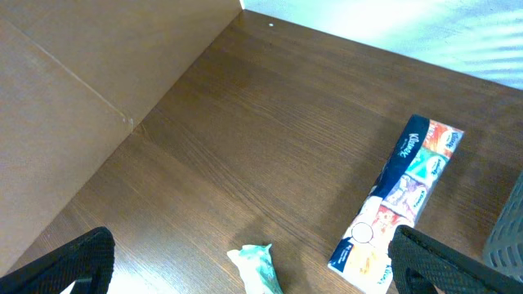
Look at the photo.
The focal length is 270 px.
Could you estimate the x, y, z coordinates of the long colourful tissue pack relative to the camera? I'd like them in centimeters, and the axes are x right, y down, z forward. (24.4, -1.1, 38.4)
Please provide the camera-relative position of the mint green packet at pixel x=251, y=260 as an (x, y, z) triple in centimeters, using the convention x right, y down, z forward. (-1.6, 15.9, 37.6)
